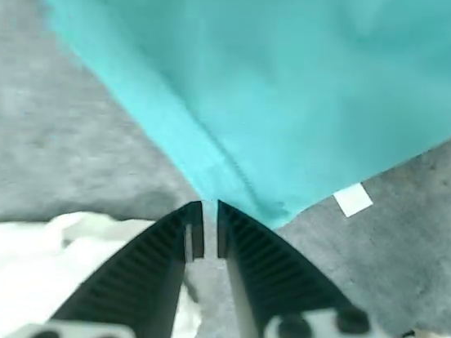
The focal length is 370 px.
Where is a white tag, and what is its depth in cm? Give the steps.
Position in the image: (353, 200)
Endpoints: (339, 206), (366, 192)
Span in pixels = sqrt((366 - 339)^2 + (206 - 192)^2) = 30 px
Physical span ≈ 1.6 cm
Distance = focal length * physical span / span in pixels = 370 * 1.6 / 30 = 19.7 cm
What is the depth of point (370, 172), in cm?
18.4
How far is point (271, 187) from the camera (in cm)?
18.1
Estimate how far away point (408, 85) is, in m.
0.165
